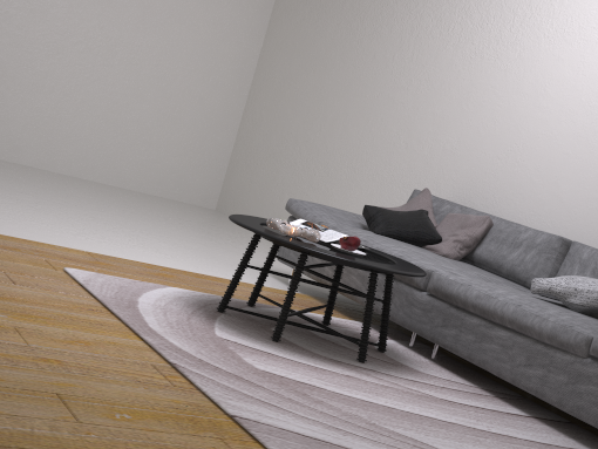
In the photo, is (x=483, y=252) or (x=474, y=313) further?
(x=483, y=252)

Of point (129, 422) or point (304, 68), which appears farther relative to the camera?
point (304, 68)

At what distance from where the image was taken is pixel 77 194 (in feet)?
25.9

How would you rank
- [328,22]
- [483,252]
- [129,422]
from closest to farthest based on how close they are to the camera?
[129,422] → [483,252] → [328,22]

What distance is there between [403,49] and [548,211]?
2104 mm

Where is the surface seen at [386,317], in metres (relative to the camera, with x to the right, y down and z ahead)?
(0.41, 0.43, 4.90)

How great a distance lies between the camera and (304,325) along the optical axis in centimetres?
484

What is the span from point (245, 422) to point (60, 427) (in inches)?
26.1

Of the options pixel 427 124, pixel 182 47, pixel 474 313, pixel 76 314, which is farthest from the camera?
pixel 182 47

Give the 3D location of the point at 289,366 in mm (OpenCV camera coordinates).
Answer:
(-39, 546, 4068)

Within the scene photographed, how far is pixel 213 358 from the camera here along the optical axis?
3.84 m

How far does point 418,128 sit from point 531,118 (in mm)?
1135

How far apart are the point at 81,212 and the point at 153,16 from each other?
2.84m

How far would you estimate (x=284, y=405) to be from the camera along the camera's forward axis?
3.48m

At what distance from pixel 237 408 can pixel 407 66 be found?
4814mm

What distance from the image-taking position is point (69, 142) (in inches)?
355

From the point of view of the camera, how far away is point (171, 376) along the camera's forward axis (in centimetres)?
346

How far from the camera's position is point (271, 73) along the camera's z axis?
9435mm

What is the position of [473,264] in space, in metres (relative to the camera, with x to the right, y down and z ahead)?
(1.01, 0.23, 6.11)

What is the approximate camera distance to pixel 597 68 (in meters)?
6.05

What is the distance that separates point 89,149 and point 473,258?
4277 mm

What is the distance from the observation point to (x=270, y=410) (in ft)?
11.0

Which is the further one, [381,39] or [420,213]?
[381,39]
